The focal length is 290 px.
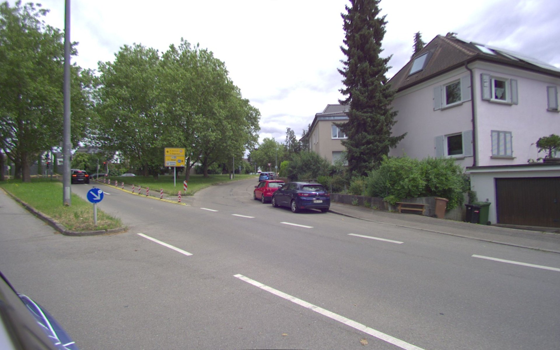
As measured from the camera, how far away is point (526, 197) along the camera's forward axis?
507 inches

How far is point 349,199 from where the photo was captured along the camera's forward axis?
15896 millimetres

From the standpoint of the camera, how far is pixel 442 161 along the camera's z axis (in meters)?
13.4

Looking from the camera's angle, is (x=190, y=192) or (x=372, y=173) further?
(x=190, y=192)

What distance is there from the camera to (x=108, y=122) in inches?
1644

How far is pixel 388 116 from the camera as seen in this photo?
699 inches

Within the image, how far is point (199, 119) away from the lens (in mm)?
36876

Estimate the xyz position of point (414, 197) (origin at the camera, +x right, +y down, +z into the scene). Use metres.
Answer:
(6.32, 1.05, 13.23)

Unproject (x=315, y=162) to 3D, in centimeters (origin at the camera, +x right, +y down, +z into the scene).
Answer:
(323, -91, 2374)

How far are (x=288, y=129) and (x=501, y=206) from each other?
3648 cm

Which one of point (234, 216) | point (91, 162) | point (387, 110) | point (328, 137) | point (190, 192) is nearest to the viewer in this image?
point (234, 216)

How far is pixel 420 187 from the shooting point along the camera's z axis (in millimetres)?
12666

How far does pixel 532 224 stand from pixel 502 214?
3.63ft

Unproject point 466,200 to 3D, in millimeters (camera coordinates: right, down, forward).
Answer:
(8984, 1229, 13681)

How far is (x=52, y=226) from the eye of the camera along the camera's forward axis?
8.05 metres

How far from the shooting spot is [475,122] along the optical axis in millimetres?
14656

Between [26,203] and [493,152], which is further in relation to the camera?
[493,152]

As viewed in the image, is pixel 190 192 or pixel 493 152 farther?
pixel 190 192

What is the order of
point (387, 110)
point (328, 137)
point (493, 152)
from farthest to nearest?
1. point (328, 137)
2. point (387, 110)
3. point (493, 152)

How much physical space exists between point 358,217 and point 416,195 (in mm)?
2910

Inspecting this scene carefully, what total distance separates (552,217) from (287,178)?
60.7ft

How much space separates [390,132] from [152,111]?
26223 millimetres

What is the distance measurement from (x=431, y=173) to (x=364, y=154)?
496cm
